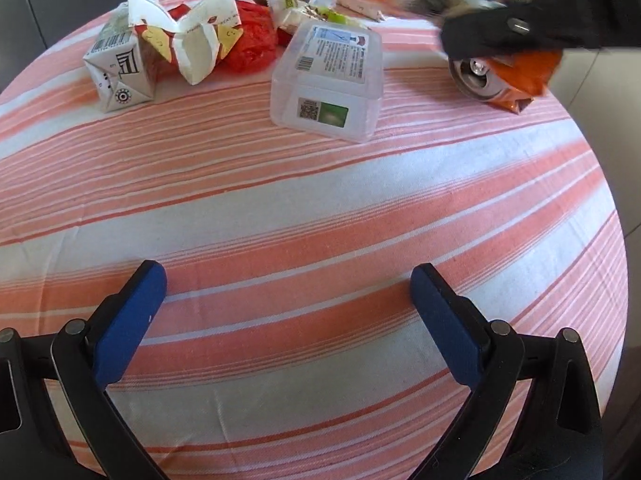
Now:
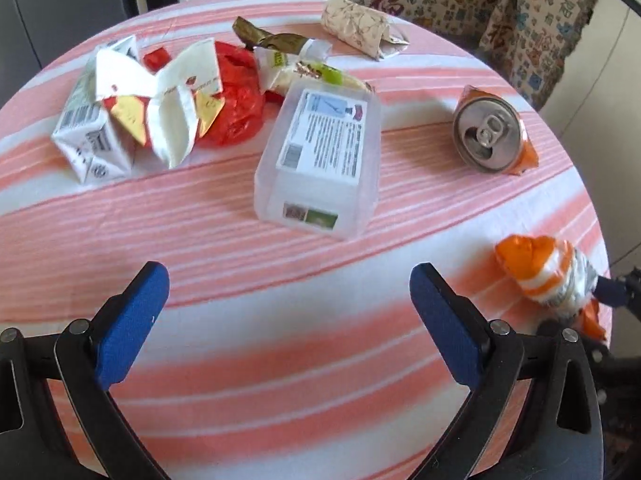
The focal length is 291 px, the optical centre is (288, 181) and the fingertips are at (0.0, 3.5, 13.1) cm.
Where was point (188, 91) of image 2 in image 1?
[210, 26]
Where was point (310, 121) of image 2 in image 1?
[319, 43]
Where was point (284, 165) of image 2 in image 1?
[298, 68]
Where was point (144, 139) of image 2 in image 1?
[170, 58]
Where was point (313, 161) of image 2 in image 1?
[324, 66]
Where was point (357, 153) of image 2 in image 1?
[362, 65]
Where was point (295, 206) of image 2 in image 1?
[309, 100]
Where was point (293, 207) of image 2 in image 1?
[307, 103]
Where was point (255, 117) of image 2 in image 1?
[269, 49]
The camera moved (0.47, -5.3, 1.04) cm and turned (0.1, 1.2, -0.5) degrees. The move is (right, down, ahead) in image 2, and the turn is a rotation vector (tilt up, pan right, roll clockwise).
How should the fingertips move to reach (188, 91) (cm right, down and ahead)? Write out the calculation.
Match in image 1: (210, 26)
Lens distortion: too large to triangulate
Depth by eye ≈ 16.4 cm
Right of the camera ≈ -6.1 cm
Down from the camera ≈ -5.4 cm
Offset = (right, down, depth) - fingertips = (-6.1, -5.4, 16.4) - (0.0, 3.5, 13.1) = (-6.1, -8.9, 3.3) cm
If I closed now, would that point be between the fingertips? no
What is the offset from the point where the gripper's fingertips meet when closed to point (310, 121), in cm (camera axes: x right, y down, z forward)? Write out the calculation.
Match in image 1: (319, 43)
Lens distortion: too large to triangulate
Depth by eye ≈ 15.4 cm
Right of the camera = (x - centre x) * depth / focal length = (310 - 288) * 15.4 / 291 = 1.2 cm
Down from the camera = (y - centre y) * depth / focal length = (121 - 181) * 15.4 / 291 = -3.2 cm
Offset = (right, down, depth) - fingertips = (1.2, -3.2, 15.4) - (0.0, 3.5, 13.1) = (1.2, -6.7, 2.3) cm
If I closed now, would that point be between the fingertips? no
